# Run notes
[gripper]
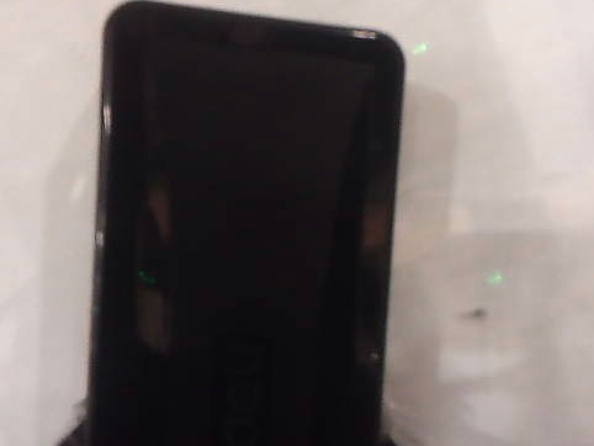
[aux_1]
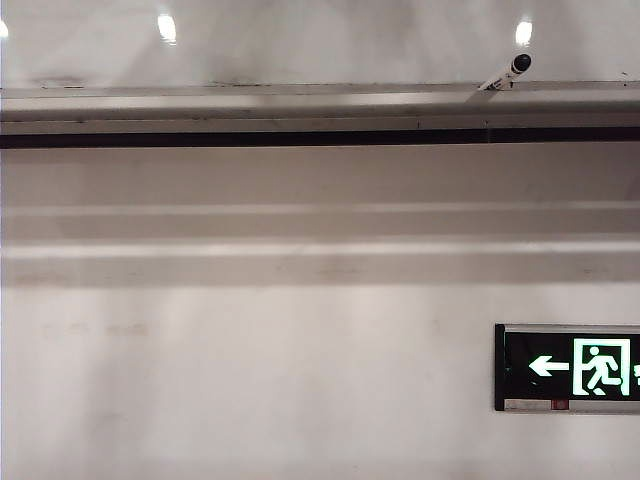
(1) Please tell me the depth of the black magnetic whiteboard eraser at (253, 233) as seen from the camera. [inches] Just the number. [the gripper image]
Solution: 3.8
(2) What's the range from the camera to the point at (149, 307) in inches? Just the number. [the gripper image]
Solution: 3.7
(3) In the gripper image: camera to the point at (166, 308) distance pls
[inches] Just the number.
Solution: 3.7
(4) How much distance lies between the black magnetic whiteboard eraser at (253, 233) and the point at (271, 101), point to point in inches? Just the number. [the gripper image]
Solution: 0.9
